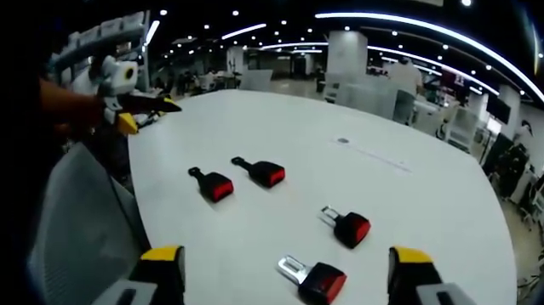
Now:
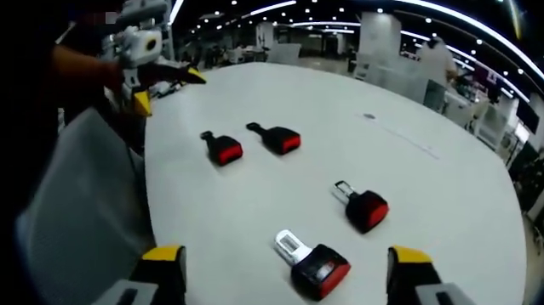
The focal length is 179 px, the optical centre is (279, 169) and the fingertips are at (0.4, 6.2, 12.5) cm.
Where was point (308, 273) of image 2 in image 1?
[314, 287]
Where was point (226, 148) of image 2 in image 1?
[218, 185]
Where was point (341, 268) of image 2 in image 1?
[339, 279]
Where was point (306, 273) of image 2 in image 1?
[312, 287]
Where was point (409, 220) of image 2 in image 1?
[390, 232]
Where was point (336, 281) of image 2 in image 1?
[337, 291]
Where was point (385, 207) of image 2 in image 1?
[367, 224]
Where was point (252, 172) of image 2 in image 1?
[244, 206]
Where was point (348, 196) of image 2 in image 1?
[334, 219]
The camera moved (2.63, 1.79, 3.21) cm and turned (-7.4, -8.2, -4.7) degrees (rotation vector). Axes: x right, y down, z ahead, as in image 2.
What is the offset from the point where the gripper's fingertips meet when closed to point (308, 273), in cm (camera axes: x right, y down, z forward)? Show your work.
Match in image 1: (314, 287)
Lens distortion: large, but it mostly cancels out here
Without the rotation = (314, 287) rotated by (7.4, 8.2, 4.7) degrees = (329, 263)
Shift in x = 329 - 308 = 21 px
Pixels from centre = 329 - 279 = 50 px
Depth = (focal length · move right - pixels from centre · move ahead) / shift = (179 · 2.63 - 50 · 3.21) / 21 = (470.77 - 160.5) / 21 = 310.27 / 21 = 14.8 cm
Right of the camera ≈ 2.8 cm
Down from the camera ≈ 9.9 cm
Offset = (right, down, depth) - fingertips = (2.8, 9.9, 14.8) - (0.4, 6.2, 12.5) = (2.4, 3.7, 2.3) cm
If I closed now, would that point be between the fingertips? no
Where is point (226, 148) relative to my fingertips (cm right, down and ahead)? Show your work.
Match in image 1: (218, 185)
Lens distortion: small
Without the rotation = (218, 185) rotated by (7.4, 8.2, 4.7) degrees = (245, 158)
Shift in x = 245 - 226 = 19 px
Pixels from centre = 245 - 279 = -34 px
Depth = (focal length · move right - pixels from centre · move ahead) / shift = (179 · 2.63 - (-34) · 3.21) / 19 = (470.77 - (-109.14)) / 19 = 579.91 / 19 = 30.5 cm
Right of the camera ≈ -9.2 cm
Down from the camera ≈ -3.8 cm
Offset = (right, down, depth) - fingertips = (-9.2, -3.8, 30.5) - (0.4, 6.2, 12.5) = (-9.6, -10.0, 18.0) cm
If I closed now, would that point be between the fingertips? no
